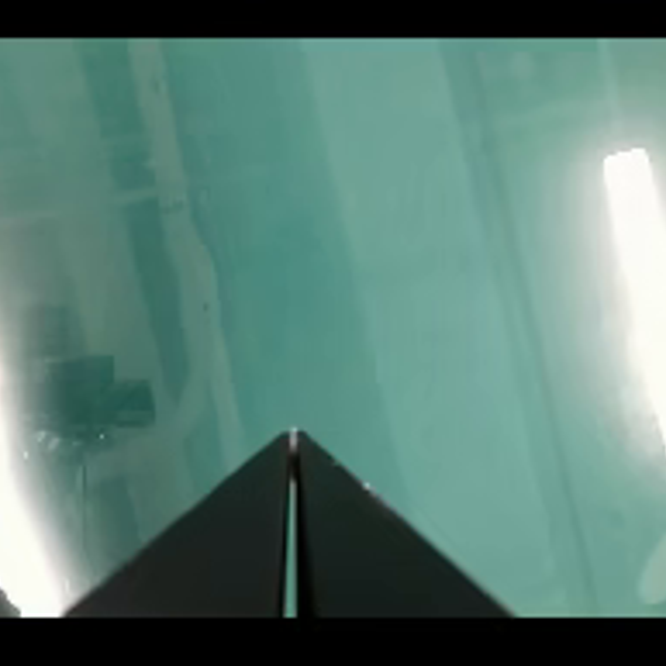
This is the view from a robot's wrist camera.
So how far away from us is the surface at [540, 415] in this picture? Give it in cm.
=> It's about 48.2 cm away.
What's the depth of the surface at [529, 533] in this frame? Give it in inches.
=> It's about 18.7 in away.
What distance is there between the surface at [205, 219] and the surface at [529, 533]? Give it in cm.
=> I get 25.2 cm.
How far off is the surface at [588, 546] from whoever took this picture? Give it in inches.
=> Looks like 19.1 in.
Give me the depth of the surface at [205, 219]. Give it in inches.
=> About 17.0 in from the camera.
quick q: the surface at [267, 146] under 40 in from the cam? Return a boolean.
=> True
